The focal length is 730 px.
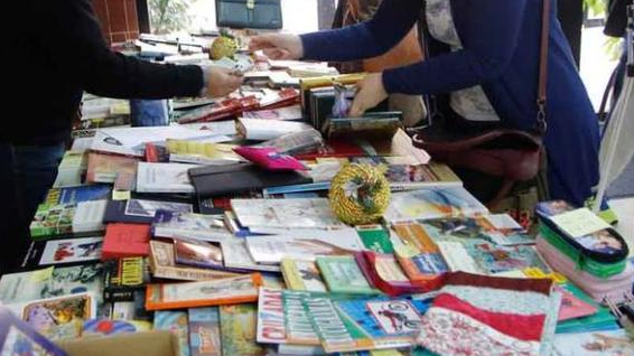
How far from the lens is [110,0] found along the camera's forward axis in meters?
3.99

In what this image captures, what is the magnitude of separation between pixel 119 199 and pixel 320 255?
0.52m

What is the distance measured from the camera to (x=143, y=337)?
897 millimetres

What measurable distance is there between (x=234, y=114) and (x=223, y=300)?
1.27 metres

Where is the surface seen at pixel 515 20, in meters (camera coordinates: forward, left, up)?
(1.61, -0.43, 0.34)

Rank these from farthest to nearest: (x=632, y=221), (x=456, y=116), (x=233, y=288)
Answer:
(x=632, y=221) → (x=456, y=116) → (x=233, y=288)

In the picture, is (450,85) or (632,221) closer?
(450,85)

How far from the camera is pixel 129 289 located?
1243 millimetres

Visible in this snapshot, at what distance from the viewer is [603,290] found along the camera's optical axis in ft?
4.06

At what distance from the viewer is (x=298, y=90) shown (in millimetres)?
2593

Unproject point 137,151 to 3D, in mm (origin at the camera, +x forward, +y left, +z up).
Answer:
(1981, 494, 72)

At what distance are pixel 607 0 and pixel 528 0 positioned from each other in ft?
10.0

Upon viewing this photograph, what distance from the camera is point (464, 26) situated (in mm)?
1677

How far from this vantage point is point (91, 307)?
3.90 ft

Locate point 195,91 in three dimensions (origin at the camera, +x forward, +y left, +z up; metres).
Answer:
(1.98, 0.33, 0.24)

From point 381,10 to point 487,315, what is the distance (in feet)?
3.83

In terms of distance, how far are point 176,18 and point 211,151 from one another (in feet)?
8.47

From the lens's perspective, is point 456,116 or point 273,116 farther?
point 273,116

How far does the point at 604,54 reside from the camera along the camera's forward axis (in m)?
5.30

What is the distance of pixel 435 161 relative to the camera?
1860 millimetres

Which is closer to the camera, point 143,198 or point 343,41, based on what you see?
point 143,198

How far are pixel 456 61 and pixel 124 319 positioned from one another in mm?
920

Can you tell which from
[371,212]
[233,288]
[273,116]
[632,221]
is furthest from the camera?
[632,221]
